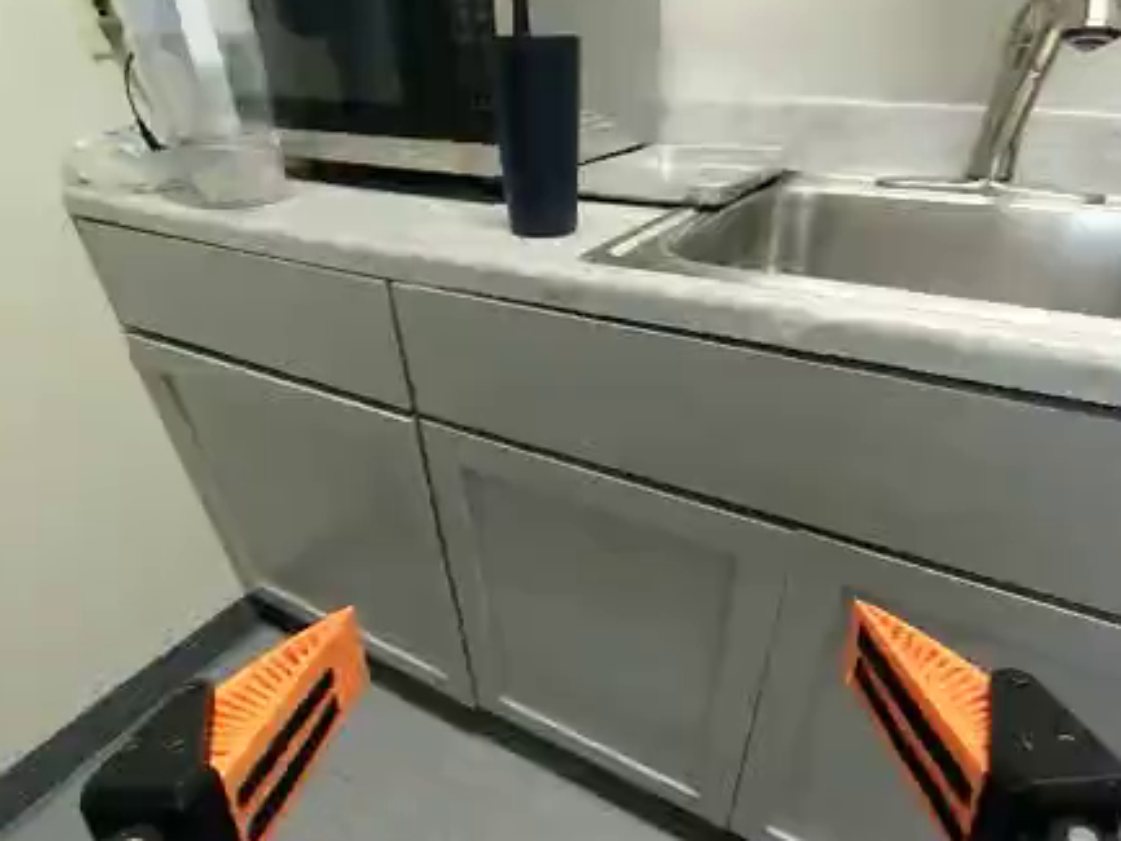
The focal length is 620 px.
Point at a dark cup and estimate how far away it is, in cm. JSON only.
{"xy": [539, 71], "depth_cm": 53.0}
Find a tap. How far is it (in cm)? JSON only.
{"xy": [1080, 19], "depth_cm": 52.6}
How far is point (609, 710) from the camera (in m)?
0.869
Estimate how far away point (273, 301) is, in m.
0.737
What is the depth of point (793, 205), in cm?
83.8
